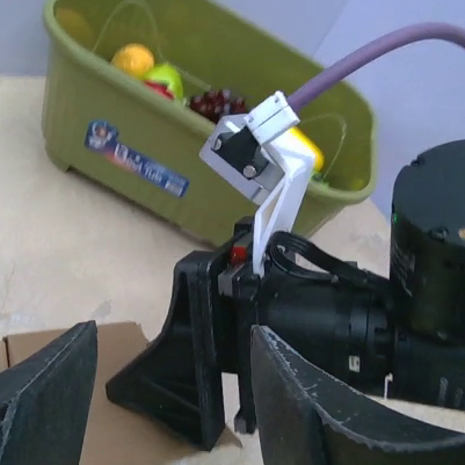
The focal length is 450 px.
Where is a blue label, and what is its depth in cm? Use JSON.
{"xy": [101, 139], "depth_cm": 47.3}
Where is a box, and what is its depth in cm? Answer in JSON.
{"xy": [124, 444], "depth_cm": 26.3}
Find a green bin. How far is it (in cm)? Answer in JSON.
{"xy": [217, 50], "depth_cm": 63.2}
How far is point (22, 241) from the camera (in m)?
0.461
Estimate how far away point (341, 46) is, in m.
0.833
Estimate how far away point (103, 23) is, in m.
0.580
